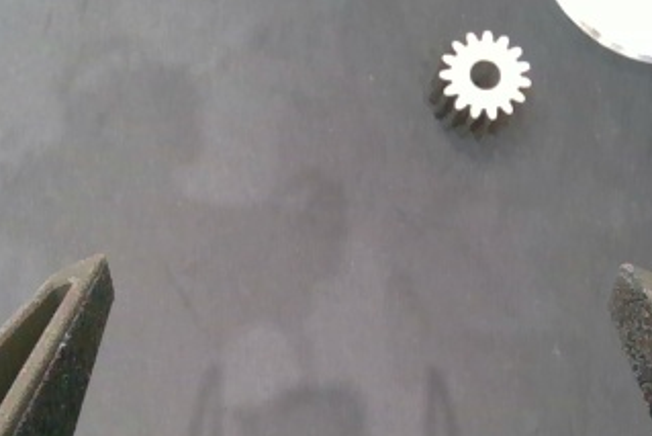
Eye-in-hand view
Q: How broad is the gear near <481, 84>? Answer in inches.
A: Just about 1.5 inches.
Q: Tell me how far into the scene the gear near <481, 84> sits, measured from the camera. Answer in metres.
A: It's about 0.317 metres away.
